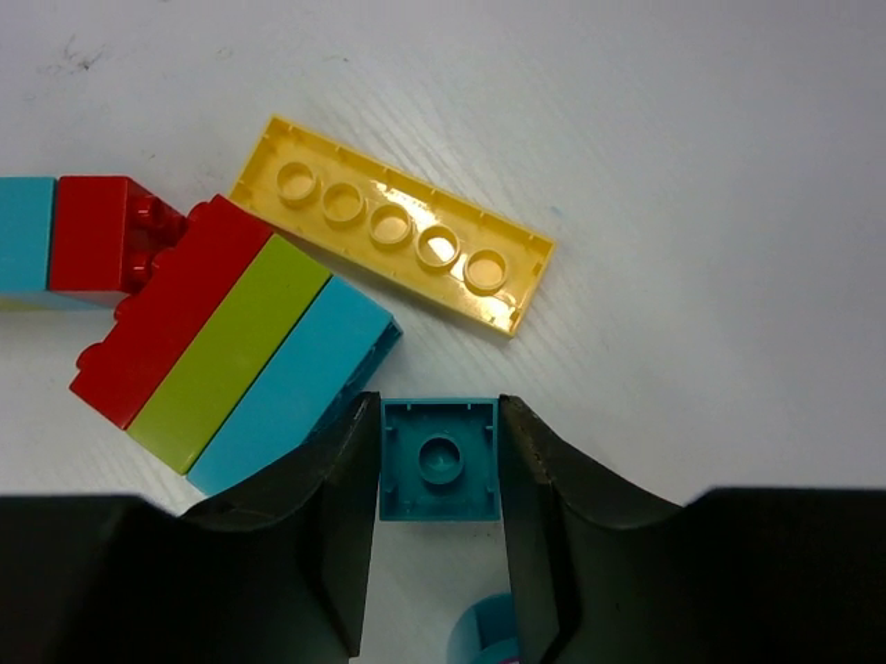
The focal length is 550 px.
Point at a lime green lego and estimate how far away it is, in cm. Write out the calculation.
Location: (272, 293)
Opposite edges: (154, 454), (302, 253)
Span in the image = √((302 − 154)² + (454 − 253)²) = 250 px
Real span ≈ 6.2 cm
Distance from the camera = focal length × real span ÷ span in the image = 550 × 6.2 ÷ 250 = 13.6 cm
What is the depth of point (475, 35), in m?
0.18
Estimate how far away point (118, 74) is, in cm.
17.9
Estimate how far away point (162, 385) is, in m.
0.14
